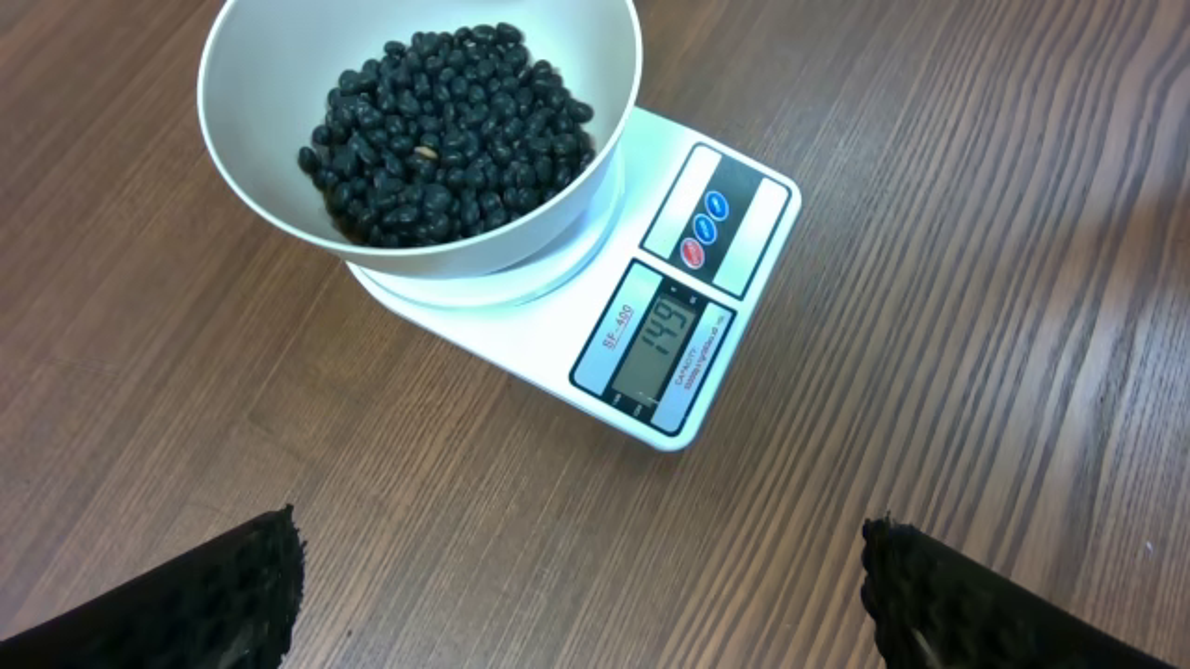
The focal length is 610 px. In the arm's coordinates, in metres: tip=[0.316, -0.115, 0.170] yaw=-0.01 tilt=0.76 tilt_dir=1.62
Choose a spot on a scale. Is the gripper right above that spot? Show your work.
Scale: at (556, 326)
Going straight down, the gripper lands at: (616, 533)
Gap right in the picture ≈ -0.027 m
Gap up in the picture ≈ 0.091 m
Picture right, in the arm's axes = (cos(yaw), sin(yaw)) = (cos(-0.01), sin(-0.01)) = (1.000, -0.010)
Picture up, in the arm's axes = (-sin(yaw), cos(yaw)) = (0.010, 1.000)
Move = gap right × picture right + gap up × picture up = -0.027 × (1.000, -0.010) + 0.091 × (0.010, 1.000) = (-0.026, 0.091) m
Target = tip + move = (0.316, -0.115) + (-0.026, 0.091) = (0.290, -0.024) m
Distance to move = √((-0.026)² + 0.091²) = 0.095 m
Lined up (within 0.02 m)? 0.095 ≥ 0.02, so no
